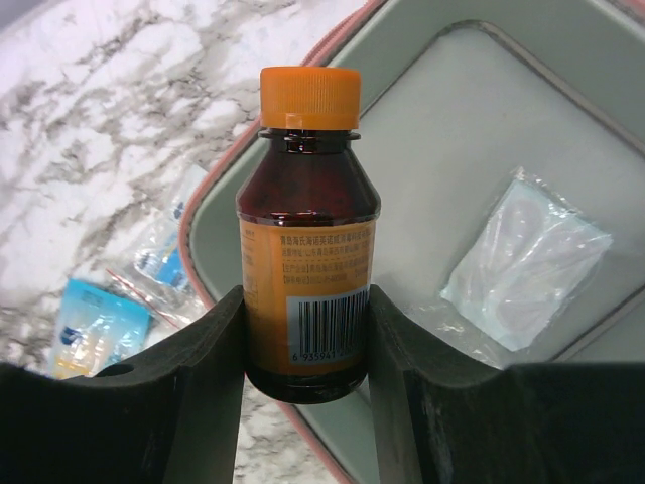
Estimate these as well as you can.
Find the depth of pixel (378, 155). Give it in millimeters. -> 284 millimeters from the camera.
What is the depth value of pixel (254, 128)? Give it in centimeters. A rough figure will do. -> Roughly 23 centimeters from the viewpoint.
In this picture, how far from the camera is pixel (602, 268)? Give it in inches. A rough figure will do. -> 9 inches.
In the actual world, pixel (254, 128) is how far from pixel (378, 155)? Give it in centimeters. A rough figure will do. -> About 10 centimeters apart.
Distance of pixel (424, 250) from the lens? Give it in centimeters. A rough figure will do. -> The depth is 27 centimeters.
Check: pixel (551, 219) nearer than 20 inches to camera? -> Yep.
